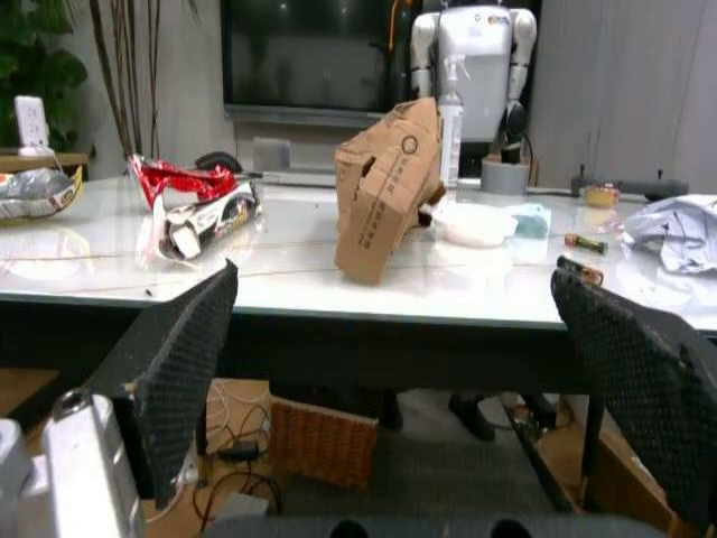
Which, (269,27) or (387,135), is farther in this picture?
(269,27)

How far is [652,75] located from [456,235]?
1308 mm

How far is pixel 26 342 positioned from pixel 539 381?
35.5 centimetres

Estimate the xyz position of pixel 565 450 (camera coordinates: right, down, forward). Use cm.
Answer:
(82.2, 52.6, 140.3)

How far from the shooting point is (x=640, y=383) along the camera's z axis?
9.0 centimetres

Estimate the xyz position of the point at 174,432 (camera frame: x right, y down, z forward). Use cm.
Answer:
(-4.0, 2.7, 8.0)

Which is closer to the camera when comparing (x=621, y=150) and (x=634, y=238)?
(x=634, y=238)

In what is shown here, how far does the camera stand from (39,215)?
14.74 inches

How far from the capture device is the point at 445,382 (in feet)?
0.837

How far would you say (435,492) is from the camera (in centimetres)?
105.3

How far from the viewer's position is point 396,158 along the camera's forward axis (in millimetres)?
264

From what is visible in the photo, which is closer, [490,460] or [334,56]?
[490,460]

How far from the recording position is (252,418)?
4.810 ft

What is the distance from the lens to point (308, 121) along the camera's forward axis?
239.0 centimetres

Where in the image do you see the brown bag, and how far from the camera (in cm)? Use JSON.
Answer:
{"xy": [387, 189], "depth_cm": 26.0}

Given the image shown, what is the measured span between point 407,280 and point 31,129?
168.6 cm

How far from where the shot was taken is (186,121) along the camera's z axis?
252.9cm

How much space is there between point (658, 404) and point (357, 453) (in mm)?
1007
